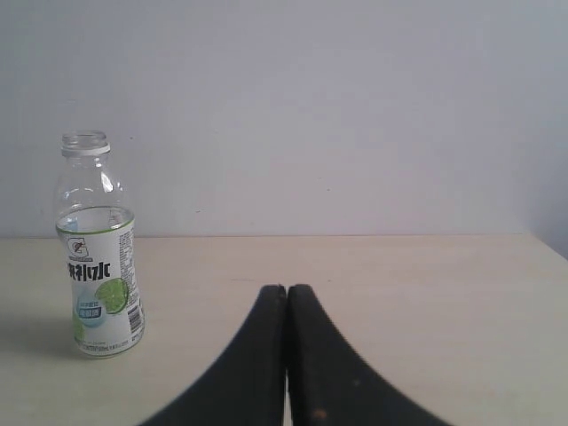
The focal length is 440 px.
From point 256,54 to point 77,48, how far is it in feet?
0.81

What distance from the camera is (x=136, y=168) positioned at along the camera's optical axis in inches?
26.85

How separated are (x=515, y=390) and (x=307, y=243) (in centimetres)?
35.5

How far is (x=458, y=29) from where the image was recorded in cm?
60.1

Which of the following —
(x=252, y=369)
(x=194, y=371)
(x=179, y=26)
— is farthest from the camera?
(x=179, y=26)

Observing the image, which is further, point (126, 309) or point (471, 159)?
point (471, 159)

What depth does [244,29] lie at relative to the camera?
23.61 inches

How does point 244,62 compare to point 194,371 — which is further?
point 244,62

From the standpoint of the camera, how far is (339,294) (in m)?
0.56

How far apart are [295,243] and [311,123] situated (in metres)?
0.19

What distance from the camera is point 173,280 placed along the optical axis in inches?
23.42

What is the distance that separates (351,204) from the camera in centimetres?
70.8

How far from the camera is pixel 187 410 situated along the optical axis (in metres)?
0.06

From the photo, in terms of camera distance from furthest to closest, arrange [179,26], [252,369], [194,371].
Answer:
[179,26] > [194,371] > [252,369]

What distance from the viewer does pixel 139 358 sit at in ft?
1.48

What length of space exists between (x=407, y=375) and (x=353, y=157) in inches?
13.50

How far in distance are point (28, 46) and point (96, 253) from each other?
0.37 metres

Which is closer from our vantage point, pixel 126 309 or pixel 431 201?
pixel 126 309

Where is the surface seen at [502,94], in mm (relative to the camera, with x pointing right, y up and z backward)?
(317, 148, -637)

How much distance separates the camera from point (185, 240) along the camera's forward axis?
713 mm

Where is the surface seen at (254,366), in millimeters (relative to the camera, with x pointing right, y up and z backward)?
(-5, -28, -74)

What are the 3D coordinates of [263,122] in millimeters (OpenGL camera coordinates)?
(-29, 112, -653)

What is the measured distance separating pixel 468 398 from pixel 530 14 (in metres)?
0.50
